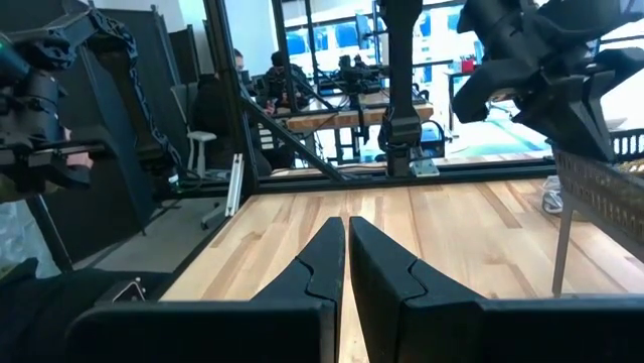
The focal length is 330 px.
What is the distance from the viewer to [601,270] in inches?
15.93

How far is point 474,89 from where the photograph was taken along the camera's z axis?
0.899 ft

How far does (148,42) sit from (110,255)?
172.1cm

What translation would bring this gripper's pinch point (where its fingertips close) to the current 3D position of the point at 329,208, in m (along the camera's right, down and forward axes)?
(0.009, 0.041, 0.573)

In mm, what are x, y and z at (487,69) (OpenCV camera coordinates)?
(134, -88, 261)

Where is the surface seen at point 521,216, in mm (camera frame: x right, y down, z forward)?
(341, 63, 551)

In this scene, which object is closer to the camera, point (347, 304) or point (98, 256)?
point (347, 304)

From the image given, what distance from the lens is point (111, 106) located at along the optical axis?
233.3 cm

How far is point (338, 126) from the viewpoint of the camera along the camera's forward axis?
174.9 centimetres

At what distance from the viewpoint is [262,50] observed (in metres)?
3.60

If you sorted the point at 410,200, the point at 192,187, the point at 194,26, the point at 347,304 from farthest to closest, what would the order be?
the point at 194,26, the point at 192,187, the point at 410,200, the point at 347,304

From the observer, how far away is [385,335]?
0.07m

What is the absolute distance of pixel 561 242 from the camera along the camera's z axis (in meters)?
0.34

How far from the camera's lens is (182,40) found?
9.815 feet

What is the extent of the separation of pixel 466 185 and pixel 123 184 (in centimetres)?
256.2

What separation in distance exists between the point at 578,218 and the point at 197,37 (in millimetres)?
3310

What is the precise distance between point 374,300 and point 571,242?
1.720 ft

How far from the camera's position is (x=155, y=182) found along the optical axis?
840 mm

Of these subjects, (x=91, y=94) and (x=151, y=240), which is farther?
(x=151, y=240)

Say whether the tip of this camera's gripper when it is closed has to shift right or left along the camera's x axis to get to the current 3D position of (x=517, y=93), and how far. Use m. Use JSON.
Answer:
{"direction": "right", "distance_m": 0.164}

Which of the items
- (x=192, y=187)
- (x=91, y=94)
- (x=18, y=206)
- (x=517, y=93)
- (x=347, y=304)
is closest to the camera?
(x=517, y=93)

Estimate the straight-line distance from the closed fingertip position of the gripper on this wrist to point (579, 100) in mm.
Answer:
280

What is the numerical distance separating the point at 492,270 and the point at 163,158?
741mm

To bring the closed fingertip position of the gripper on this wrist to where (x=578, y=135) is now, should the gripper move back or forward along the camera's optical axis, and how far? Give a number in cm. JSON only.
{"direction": "forward", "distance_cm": 17.1}

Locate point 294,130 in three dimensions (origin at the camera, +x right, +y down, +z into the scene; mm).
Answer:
(-142, -266, 1806)

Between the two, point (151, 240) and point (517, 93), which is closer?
point (517, 93)

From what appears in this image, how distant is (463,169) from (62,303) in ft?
2.66
